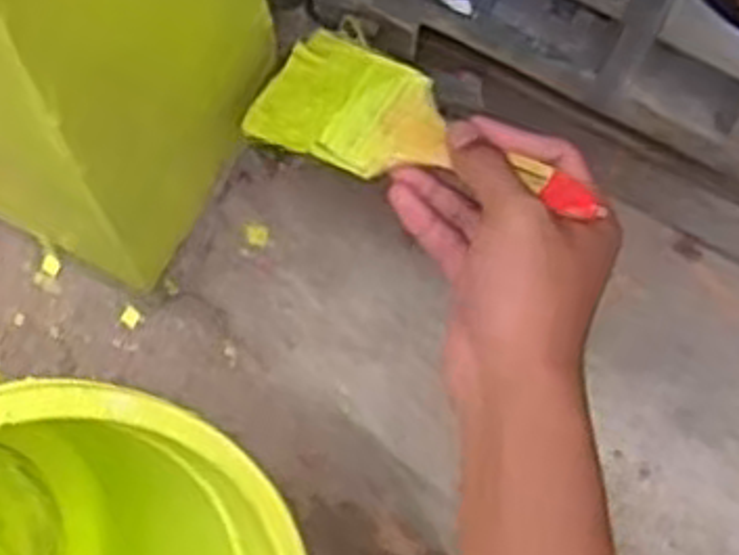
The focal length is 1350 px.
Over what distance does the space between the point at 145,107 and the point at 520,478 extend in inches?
8.83

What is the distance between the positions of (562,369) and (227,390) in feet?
0.89

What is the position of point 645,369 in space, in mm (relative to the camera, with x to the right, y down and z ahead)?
(148, 49, 730)

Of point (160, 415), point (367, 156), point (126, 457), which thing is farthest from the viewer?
point (126, 457)

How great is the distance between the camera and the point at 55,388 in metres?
0.52

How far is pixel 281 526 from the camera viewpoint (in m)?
0.56

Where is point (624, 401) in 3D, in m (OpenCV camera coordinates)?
(0.136, 0.065, 0.723)

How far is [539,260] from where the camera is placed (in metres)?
0.54

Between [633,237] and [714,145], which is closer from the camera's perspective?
[714,145]

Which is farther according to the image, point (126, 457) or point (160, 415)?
point (126, 457)

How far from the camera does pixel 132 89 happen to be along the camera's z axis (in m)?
0.55

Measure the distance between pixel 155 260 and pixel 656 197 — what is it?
10.93 inches

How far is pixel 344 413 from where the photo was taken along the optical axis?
2.432ft

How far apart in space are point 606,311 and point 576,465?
0.25 m

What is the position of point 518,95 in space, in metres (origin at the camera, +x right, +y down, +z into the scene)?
(0.082, -0.101, 0.745)

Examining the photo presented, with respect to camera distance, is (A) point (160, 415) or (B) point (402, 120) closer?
(A) point (160, 415)

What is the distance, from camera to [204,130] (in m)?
0.66

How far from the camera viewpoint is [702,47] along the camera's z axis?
0.77 m

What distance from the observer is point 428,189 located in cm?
62.8

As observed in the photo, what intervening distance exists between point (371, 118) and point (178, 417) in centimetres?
17.6

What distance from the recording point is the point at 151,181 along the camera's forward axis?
2.075 feet

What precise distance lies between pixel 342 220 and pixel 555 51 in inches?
6.40

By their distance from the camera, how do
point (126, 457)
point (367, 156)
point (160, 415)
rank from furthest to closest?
1. point (126, 457)
2. point (367, 156)
3. point (160, 415)
